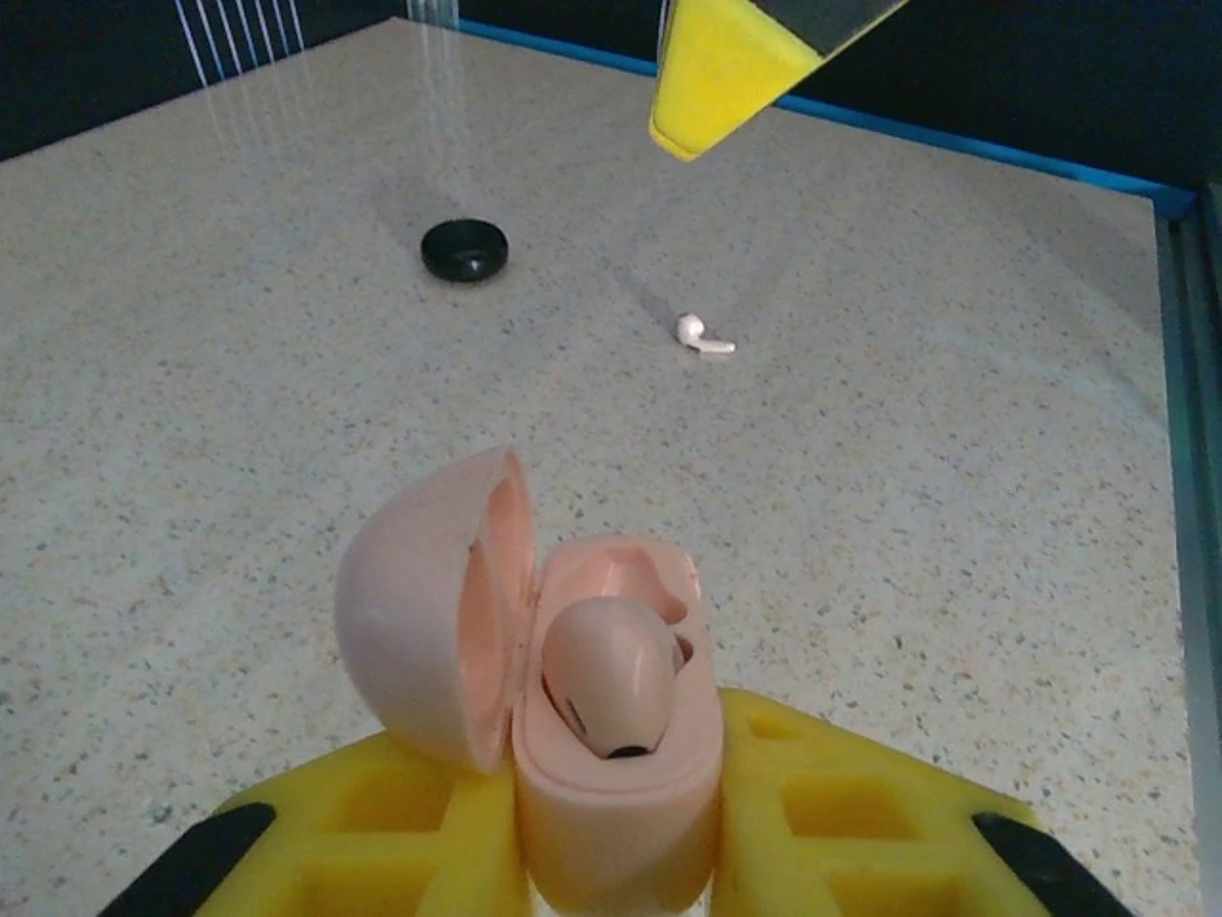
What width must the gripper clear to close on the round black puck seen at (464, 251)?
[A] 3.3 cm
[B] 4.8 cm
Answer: B
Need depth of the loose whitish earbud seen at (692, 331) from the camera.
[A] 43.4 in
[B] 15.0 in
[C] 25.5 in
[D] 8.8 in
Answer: B
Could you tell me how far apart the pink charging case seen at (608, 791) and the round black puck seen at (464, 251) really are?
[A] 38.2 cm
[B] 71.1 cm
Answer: A
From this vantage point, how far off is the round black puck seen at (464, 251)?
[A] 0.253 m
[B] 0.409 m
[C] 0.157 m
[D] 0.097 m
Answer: B
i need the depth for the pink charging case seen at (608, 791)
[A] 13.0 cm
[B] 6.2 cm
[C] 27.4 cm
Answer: B
